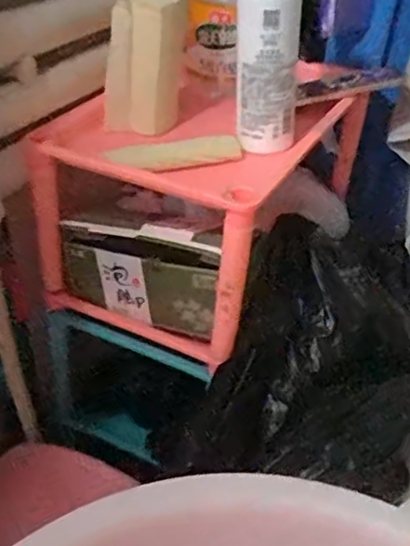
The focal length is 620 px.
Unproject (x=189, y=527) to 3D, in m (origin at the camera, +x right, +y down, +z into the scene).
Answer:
(-0.011, 0.176, 0.427)

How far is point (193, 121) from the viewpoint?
2.621 feet

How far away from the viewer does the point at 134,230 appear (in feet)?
2.175

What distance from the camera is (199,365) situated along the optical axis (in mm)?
726

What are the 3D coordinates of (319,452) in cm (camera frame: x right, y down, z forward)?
(12.7, 20.1, 69.7)

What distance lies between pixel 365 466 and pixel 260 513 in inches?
12.57

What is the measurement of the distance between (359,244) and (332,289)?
66mm

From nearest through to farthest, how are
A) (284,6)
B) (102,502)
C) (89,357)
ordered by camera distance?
(102,502) < (284,6) < (89,357)

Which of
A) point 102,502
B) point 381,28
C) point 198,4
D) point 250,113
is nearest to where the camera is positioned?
point 102,502

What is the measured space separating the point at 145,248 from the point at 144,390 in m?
0.275

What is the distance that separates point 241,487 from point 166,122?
1.524ft

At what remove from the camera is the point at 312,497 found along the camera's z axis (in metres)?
0.434

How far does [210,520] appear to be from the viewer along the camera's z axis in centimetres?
42.8

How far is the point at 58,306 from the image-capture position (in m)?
0.769

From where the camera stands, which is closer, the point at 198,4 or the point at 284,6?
the point at 284,6

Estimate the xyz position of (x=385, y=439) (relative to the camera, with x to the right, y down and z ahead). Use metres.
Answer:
(0.206, 0.191, 0.717)

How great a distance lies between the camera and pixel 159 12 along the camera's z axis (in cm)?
65.4

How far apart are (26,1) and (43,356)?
1.362 ft

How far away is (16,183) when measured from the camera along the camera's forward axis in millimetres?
658

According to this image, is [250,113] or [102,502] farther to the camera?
[250,113]

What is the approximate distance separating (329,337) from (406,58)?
0.467m

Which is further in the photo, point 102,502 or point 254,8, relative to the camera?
point 254,8

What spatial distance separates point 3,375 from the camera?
77.1 cm
